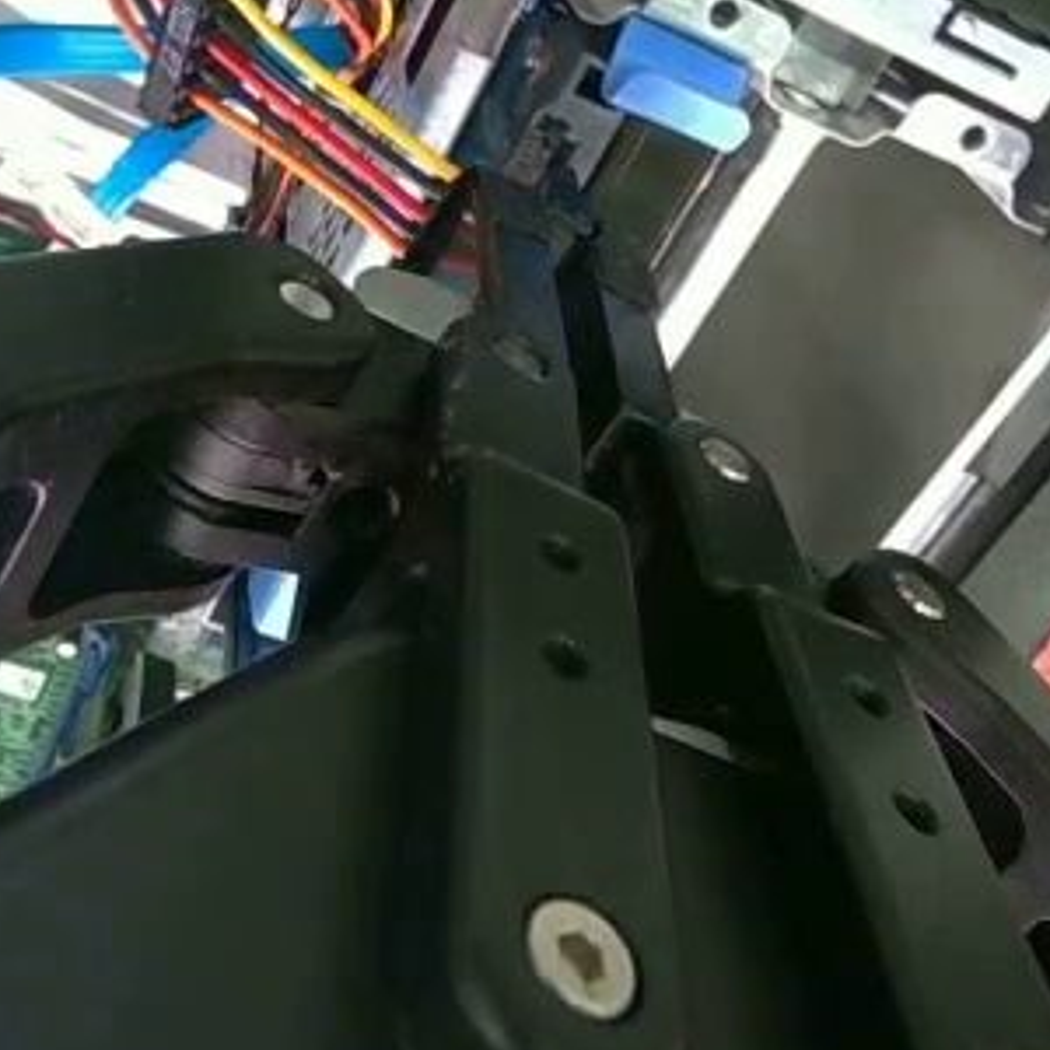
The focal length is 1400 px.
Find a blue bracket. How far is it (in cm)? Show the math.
Position in the image: (680, 82)
Edge pixels: (606, 52), (748, 111)
Apparent size = sqrt((748 - 606)**2 + (111 - 52)**2) = 154 px
Actual size ~ 1.7 cm
Distance from the camera = focal length * actual size / apparent size = 1400 * 1.7 / 154 = 15.5 cm
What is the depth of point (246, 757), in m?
0.075
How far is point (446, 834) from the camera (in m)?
0.068
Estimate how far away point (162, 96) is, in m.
0.167
